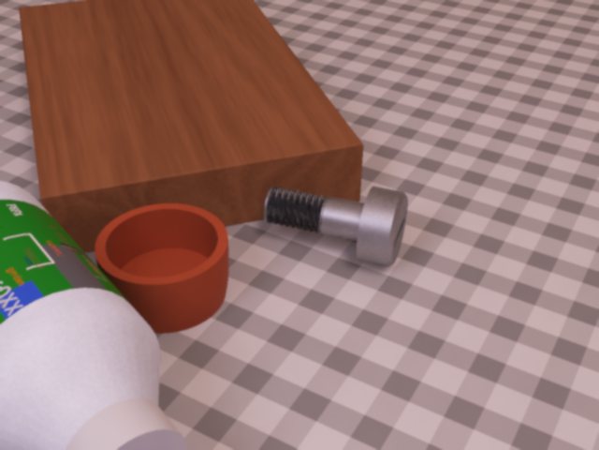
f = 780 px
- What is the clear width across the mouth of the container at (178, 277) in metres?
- 0.041 metres
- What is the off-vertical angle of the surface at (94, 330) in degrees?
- 55 deg
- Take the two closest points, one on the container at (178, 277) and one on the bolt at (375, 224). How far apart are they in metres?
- 0.023 metres
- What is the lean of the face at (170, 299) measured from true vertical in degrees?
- 1 deg
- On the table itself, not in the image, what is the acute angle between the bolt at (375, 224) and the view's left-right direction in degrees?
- 19 deg
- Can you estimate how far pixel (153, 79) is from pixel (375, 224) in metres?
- 0.147 metres
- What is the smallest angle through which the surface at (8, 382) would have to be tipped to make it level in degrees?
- 52 deg
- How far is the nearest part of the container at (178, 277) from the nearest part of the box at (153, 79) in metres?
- 0.010 metres
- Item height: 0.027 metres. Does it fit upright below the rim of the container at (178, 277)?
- no
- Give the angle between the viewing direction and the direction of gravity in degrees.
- 53 deg
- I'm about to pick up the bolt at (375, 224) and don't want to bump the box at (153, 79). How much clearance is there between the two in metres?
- 0.004 metres
